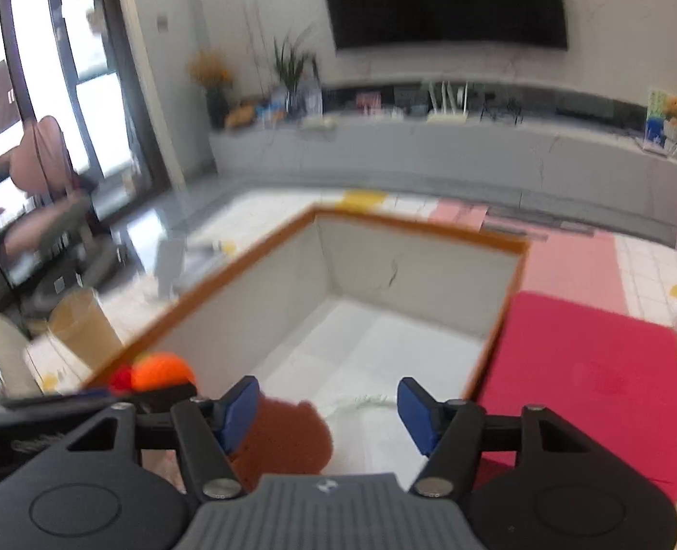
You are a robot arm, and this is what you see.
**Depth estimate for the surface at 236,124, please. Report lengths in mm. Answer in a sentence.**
The surface at 236,124 is at a depth of 2166 mm.

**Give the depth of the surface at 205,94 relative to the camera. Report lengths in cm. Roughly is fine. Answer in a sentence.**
The estimated depth of the surface at 205,94 from the camera is 224 cm.

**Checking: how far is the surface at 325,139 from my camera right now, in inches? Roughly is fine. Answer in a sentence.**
The surface at 325,139 is at a depth of 76 in.

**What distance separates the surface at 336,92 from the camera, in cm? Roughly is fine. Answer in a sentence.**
The surface at 336,92 sits 198 cm from the camera.

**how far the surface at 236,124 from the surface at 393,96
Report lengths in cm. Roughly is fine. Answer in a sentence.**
Taking depth into account, the surface at 236,124 and the surface at 393,96 are 102 cm apart.

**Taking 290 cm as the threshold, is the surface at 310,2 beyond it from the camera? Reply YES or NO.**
NO.

